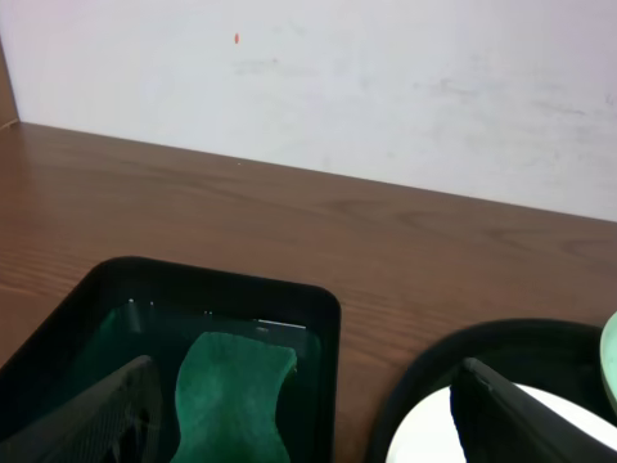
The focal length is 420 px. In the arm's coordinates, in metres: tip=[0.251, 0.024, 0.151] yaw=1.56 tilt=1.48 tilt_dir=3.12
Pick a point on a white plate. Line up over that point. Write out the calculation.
White plate: pixel (426, 437)
Going straight down, the gripper lands: below the image
Offset right in the image ≈ 0.091 m
Offset up in the image ≈ 0.087 m
Image right, in the arm's axes = (cos(yaw), sin(yaw)) = (cos(1.56), sin(1.56)) = (0.011, 1.000)
Image up, in the arm's axes = (-sin(yaw), cos(yaw)) = (-1.000, 0.011)
Move = offset right × image right + offset up × image up = 0.091 × (0.011, 1.000) + 0.087 × (-1.000, 0.011) = (-0.086, 0.092) m
Target = tip + move = (0.251, 0.024) + (-0.086, 0.092) = (0.165, 0.116) m
Length of the move = √((-0.086)² + 0.092²) = 0.126 m
Lined up before the move (within 0.02 m)? 0.126 ≥ 0.02, so no
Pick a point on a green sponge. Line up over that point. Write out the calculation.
Green sponge: pixel (234, 371)
Going straight down, the gripper lands: below the image
Offset right in the image ≈ -0.028 m
Offset up in the image ≈ 0.113 m
Image right, in the arm's axes = (cos(yaw), sin(yaw)) = (cos(1.56), sin(1.56)) = (0.011, 1.000)
Image up, in the arm's axes = (-sin(yaw), cos(yaw)) = (-1.000, 0.011)
Move = offset right × image right + offset up × image up = -0.028 × (0.011, 1.000) + 0.113 × (-1.000, 0.011) = (-0.113, -0.027) m
Target = tip + move = (0.251, 0.024) + (-0.113, -0.027) = (0.138, -0.003) m
Length of the move = √((-0.113)² + (-0.027)²) = 0.116 m
Lined up before the move (within 0.02 m)? 0.116 ≥ 0.02, so no
